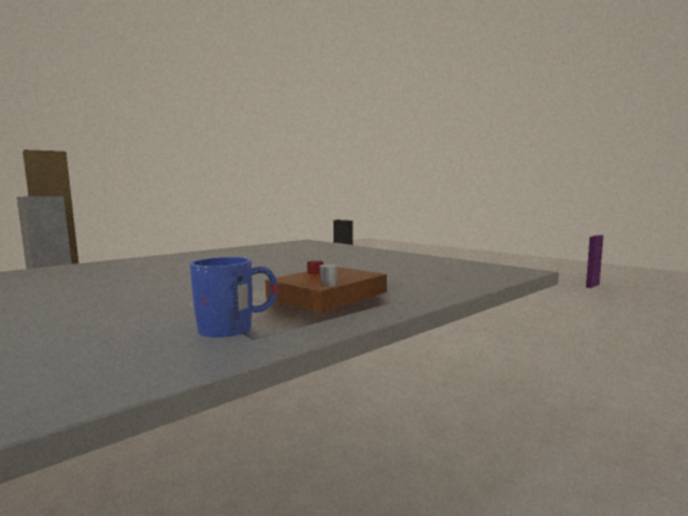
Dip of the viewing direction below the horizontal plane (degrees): 9 deg
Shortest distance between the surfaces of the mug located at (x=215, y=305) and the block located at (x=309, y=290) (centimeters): 7 cm
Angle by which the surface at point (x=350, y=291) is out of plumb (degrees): 0 deg
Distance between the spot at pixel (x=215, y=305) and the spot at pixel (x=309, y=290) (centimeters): 17 cm
